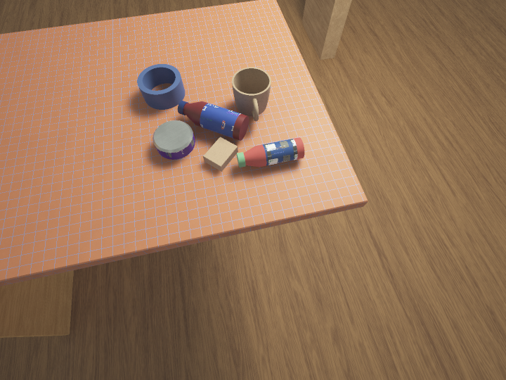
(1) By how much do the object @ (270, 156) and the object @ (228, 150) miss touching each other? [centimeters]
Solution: 1.0
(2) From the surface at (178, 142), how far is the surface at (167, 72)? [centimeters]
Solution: 21.4
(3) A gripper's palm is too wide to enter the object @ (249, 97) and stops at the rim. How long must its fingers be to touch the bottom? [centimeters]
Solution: 6.6
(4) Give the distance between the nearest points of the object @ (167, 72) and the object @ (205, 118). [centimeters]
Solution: 3.1
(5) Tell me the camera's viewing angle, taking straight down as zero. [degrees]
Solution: 27
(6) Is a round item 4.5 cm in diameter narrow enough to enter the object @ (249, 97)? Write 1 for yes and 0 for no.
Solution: 1
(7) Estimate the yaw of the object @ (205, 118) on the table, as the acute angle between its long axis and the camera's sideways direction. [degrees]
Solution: 23
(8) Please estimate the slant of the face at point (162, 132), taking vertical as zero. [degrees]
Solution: 90
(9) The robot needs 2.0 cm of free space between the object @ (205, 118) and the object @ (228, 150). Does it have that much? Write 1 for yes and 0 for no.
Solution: 0
